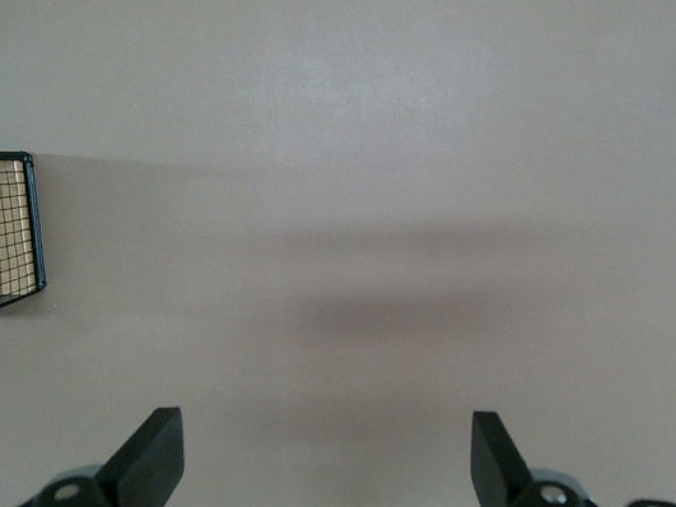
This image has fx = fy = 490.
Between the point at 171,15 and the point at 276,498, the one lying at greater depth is the point at 276,498.
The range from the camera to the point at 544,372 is fifty-seven centimetres.
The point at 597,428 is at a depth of fifty-seven centimetres.
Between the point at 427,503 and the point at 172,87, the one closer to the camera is the point at 172,87.
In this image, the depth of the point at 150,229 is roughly fifty-six centimetres.
